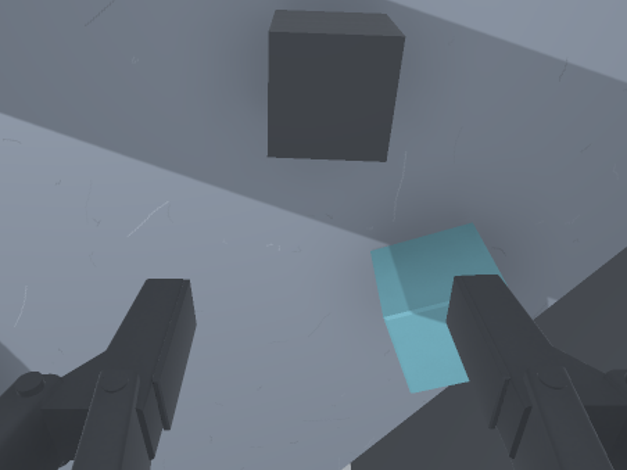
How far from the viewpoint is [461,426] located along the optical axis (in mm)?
732

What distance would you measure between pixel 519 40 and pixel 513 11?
1.1 centimetres

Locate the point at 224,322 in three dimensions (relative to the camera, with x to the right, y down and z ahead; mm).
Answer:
(-49, 47, 261)

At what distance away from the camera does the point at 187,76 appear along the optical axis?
189mm

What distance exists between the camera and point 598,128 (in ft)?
0.673

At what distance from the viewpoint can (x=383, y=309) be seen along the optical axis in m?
0.201

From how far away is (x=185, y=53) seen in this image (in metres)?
0.185

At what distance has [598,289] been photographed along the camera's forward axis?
654 millimetres

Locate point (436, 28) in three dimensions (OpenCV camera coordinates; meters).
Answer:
(0.045, -0.076, 0.182)

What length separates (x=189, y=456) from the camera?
0.328 metres

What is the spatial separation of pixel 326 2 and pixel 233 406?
233mm

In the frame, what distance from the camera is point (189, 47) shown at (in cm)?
18.4
